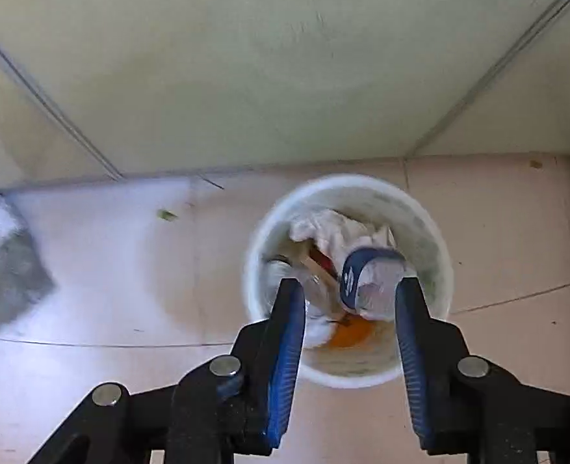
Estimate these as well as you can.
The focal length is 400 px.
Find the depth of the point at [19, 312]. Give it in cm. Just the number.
40.6
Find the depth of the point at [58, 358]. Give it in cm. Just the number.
40.3
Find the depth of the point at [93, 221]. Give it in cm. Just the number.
43.0
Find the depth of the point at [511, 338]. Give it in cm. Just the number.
43.2
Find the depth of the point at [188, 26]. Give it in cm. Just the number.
19.7
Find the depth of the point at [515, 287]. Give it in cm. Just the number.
43.4
